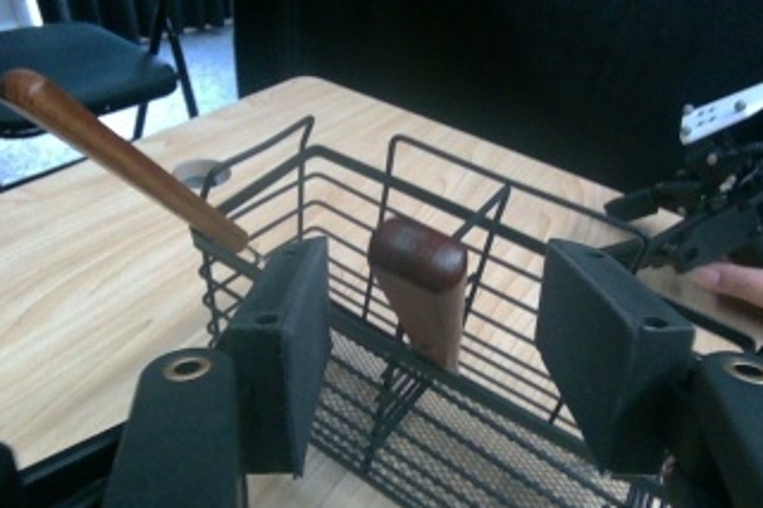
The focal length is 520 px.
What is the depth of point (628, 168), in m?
1.22
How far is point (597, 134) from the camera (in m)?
1.23
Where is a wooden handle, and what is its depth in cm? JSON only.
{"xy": [32, 94], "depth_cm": 13.0}
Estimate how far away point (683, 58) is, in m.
1.06
